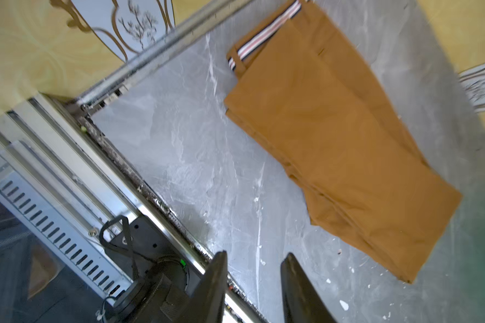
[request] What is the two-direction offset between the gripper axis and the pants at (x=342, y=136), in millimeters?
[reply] 183 to the right, 39 down
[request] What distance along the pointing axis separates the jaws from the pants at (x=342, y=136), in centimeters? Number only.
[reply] 28.3
